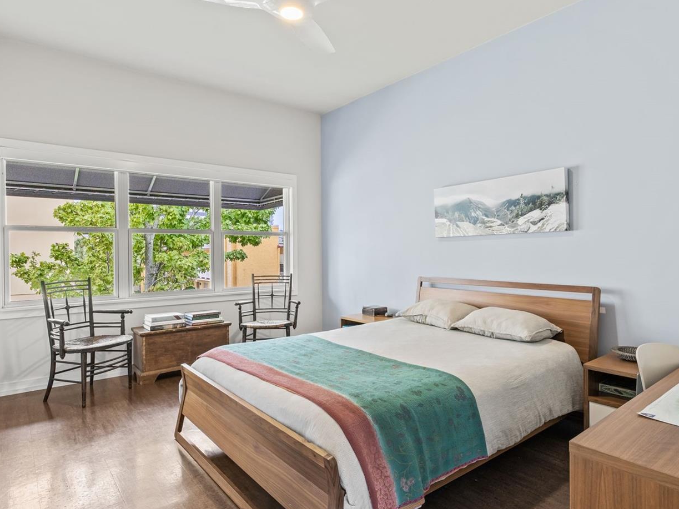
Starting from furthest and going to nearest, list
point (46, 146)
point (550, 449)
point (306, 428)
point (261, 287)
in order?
point (261, 287) > point (46, 146) > point (550, 449) > point (306, 428)

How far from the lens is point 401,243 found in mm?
4588

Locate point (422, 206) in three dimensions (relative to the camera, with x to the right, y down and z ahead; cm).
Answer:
(82, -47, 433)

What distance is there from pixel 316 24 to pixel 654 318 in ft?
9.31

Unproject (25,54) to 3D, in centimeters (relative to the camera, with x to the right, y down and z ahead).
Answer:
(-262, -168, 391)

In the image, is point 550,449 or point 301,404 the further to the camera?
point 550,449

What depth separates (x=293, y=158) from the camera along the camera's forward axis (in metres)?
5.50

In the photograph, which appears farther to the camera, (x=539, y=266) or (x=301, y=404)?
(x=539, y=266)

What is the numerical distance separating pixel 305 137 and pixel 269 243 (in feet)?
4.61

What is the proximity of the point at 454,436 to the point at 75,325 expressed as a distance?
3554 millimetres

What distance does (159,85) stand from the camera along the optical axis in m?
4.55

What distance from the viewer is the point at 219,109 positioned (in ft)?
16.2

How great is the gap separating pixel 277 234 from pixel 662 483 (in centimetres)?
483

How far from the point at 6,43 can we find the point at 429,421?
174 inches

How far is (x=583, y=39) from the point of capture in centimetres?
305

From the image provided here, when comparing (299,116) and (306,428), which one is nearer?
(306,428)

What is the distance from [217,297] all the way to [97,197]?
1.53 meters

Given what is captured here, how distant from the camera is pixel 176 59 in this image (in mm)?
4133

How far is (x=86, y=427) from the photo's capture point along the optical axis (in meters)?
3.22

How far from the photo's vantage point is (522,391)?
2.34 meters

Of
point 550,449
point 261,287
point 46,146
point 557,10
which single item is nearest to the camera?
point 550,449

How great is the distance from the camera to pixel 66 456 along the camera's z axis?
2.77m

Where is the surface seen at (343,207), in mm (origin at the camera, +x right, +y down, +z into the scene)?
(65, -568, 5384)
